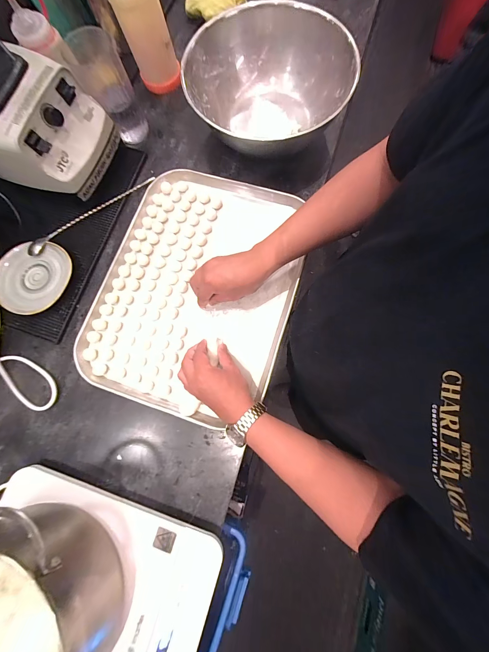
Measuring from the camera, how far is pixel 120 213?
566 mm

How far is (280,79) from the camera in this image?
561 millimetres

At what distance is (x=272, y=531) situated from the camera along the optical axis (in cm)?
129.4

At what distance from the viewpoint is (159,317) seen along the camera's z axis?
0.520 m

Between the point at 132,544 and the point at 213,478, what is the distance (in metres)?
0.146

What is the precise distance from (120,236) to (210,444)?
453mm

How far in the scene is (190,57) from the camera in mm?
478

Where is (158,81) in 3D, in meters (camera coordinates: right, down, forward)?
(-0.195, -0.566, 0.581)

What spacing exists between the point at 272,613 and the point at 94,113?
1801mm

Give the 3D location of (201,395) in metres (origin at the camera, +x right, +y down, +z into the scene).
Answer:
(-0.065, 0.105, 0.420)

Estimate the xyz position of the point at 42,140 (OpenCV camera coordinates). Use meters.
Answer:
(-0.329, -0.307, 0.432)

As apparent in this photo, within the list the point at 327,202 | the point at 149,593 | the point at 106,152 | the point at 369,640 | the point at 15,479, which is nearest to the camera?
the point at 327,202

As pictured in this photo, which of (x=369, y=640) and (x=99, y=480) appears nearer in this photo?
(x=99, y=480)

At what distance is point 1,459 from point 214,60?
86.7 centimetres

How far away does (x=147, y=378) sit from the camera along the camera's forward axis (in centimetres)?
50.6

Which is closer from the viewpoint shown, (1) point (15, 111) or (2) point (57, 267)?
(1) point (15, 111)

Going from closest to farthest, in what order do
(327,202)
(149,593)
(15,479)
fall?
(327,202), (149,593), (15,479)

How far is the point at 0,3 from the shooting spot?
0.472 meters

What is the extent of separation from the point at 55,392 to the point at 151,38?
2.373 ft

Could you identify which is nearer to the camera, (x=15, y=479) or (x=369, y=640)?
(x=15, y=479)

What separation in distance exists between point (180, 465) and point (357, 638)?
1248 millimetres

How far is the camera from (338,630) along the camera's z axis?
1.139 meters

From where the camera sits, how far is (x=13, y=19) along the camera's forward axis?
430 mm
